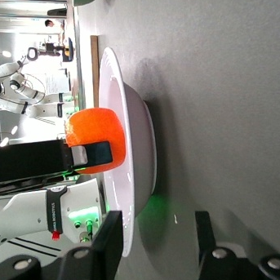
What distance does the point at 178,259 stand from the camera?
0.854ft

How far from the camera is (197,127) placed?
0.657ft

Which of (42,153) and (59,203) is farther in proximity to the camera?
(59,203)

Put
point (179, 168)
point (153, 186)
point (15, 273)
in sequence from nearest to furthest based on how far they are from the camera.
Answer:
point (15, 273) < point (179, 168) < point (153, 186)

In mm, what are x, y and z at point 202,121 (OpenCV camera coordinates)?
(38, -12, 192)

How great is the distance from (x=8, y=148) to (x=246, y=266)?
0.760ft

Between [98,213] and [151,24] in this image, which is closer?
[151,24]

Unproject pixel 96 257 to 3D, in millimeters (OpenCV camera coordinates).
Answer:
(-16, 44, 124)

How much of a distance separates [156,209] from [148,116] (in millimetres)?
94

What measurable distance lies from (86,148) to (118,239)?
0.141m

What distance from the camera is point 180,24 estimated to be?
21.4 centimetres

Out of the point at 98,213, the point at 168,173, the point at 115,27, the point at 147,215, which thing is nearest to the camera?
the point at 168,173

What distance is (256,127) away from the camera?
0.136 m

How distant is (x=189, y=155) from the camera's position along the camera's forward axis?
0.217 metres

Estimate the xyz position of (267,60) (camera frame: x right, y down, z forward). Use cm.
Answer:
(5.2, -3.3, 12.4)

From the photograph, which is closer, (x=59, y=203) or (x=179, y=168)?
(x=179, y=168)

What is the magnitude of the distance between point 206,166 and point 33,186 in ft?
0.614

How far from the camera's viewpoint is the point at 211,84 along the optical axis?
0.175 meters

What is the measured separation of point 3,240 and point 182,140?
769 millimetres

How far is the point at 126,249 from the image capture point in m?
0.295

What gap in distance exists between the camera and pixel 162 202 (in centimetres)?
29.7

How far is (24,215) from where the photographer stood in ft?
2.785

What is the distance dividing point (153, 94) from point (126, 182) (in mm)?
130
